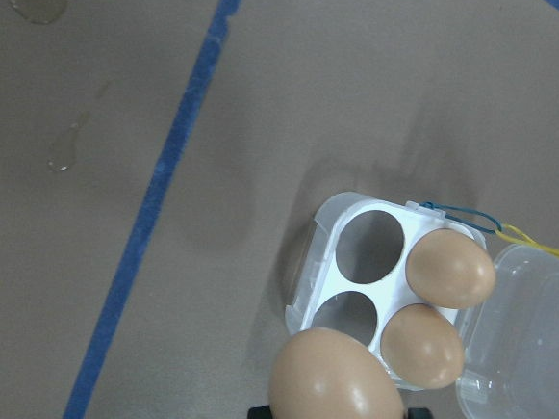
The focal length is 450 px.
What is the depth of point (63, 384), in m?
0.232
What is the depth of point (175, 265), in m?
0.242
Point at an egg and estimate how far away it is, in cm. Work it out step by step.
Position in the image: (325, 376)
Endpoints: (271, 373), (387, 373)
Size in the image = 387 - 271 = 116 px
Real size ≈ 4.1 cm
Depth = focal length × real size / size in the image = 450 × 4.1 / 116 = 15.9 cm
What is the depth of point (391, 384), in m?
0.158
